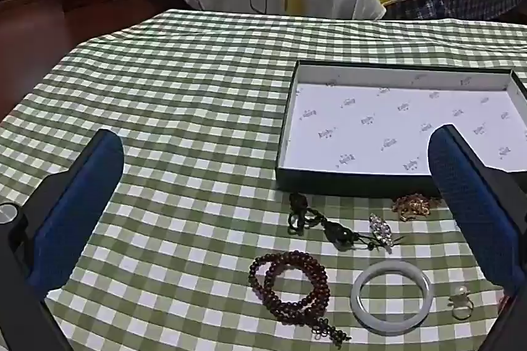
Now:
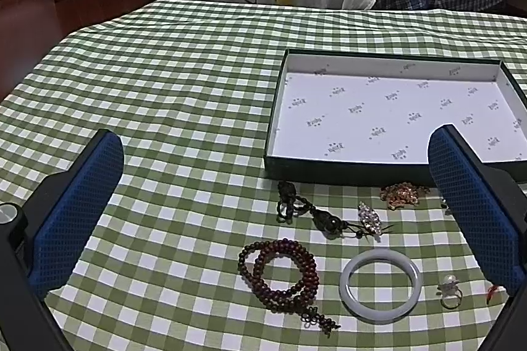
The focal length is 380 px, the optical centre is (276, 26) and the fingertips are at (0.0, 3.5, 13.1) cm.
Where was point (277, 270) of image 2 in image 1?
[288, 282]
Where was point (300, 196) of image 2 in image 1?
[311, 208]
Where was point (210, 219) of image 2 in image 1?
[221, 231]
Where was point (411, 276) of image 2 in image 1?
[422, 287]
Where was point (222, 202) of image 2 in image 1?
[232, 213]
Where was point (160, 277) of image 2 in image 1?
[170, 288]
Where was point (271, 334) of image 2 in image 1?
[281, 346]
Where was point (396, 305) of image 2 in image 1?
[408, 316]
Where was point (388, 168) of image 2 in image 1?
[400, 179]
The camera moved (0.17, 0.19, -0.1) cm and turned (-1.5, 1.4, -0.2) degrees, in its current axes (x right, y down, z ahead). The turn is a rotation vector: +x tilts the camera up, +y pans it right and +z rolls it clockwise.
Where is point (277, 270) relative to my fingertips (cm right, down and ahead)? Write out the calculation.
Match in image 1: (288, 282)
Lens distortion: too large to triangulate
Depth by eye ≈ 27.1 cm
Right of the camera ≈ 0.0 cm
Down from the camera ≈ 20.4 cm
Offset = (right, down, depth) − fingertips = (0.0, 20.4, 27.1) − (0.0, 3.5, 13.1) = (0.0, 16.9, 14.0) cm
Would the fingertips close on that exact spot? no
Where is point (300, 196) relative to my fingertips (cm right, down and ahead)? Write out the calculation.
Match in image 1: (311, 208)
Lens distortion: too large to triangulate
Depth by eye ≈ 33.8 cm
Right of the camera ≈ 2.3 cm
Down from the camera ≈ 16.3 cm
Offset = (right, down, depth) − fingertips = (2.3, 16.3, 33.8) − (0.0, 3.5, 13.1) = (2.3, 12.8, 20.7) cm
Would the fingertips close on that exact spot? no
